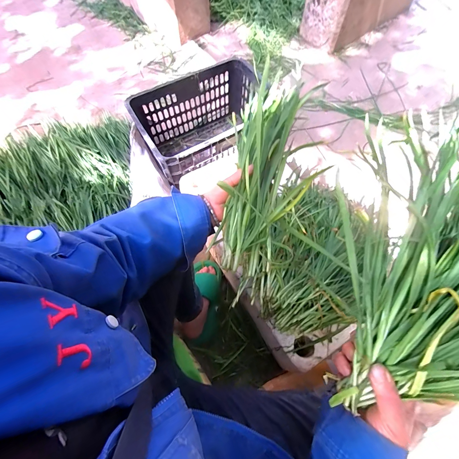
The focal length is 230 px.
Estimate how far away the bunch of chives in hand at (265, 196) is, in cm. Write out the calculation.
Endpoints: (320, 86), (233, 271)
Actual size ≈ 34.4 cm
Apparent size = √((320 - 233)² + (271 - 86)²) = 204 px
Depth = focal length · actual size / apparent size = 230 · 34.4 / 204 = 38.8 cm
